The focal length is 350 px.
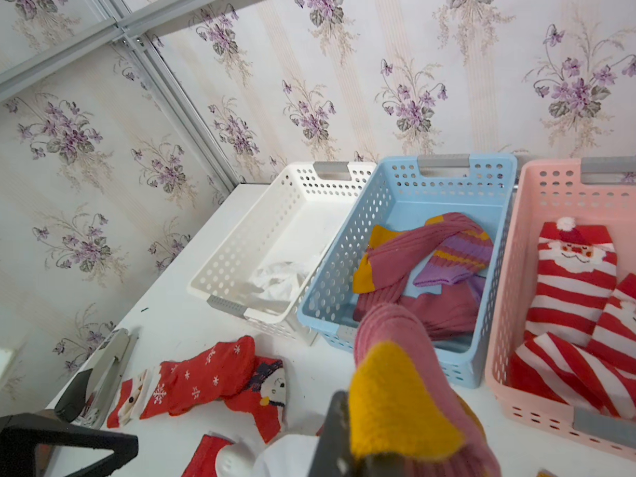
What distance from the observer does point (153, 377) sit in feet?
1.88

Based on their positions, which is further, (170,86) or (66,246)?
(170,86)

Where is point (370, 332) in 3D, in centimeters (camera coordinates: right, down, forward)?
(1.9, 3.0, 12.2)

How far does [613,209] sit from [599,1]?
9.15 inches

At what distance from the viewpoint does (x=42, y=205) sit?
67.1 cm

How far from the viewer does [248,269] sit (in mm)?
641

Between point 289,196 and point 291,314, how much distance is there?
0.31m

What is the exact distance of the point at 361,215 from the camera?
53.1cm

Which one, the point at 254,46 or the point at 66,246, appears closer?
the point at 254,46

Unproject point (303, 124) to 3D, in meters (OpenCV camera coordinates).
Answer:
(-0.025, -0.217, 0.702)

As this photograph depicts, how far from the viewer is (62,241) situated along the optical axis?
700 millimetres

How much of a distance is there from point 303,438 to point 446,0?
52.3cm

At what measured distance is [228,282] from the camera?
613 mm

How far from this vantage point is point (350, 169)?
608 mm

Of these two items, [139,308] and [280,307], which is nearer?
[280,307]

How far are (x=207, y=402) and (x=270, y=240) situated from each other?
0.28 meters

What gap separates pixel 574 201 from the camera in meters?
0.43
